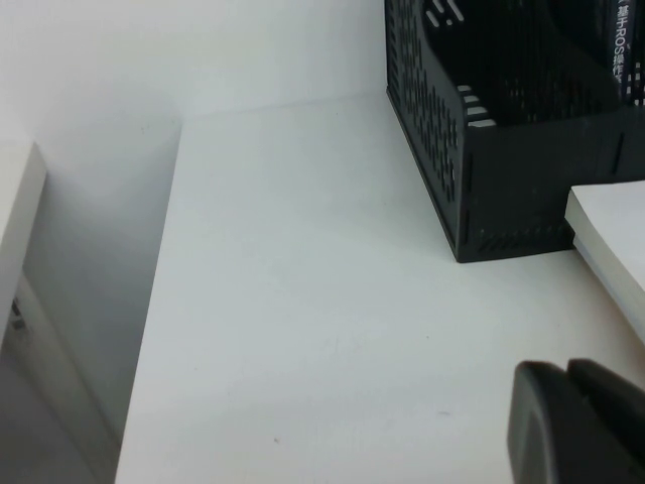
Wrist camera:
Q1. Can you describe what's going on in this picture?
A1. A mostly bare white tabletop stands against a pale wall, with a black plastic crate at the upper right holding something with printed text. A white, flat-topped object sits at the right edge, and dark gripper fingers show in the lower right corner.

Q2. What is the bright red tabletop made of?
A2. The tabletop is white rather than bright red, and I can't tell for certain what it's made of.

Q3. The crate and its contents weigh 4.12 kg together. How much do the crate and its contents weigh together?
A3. The crate and its contents weigh 4.12 kg together.

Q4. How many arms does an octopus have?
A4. Eight arms.

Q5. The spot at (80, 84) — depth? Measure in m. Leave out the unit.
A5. 0.581

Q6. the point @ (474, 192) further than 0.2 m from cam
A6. yes

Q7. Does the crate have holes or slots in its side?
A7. Yes, it does.

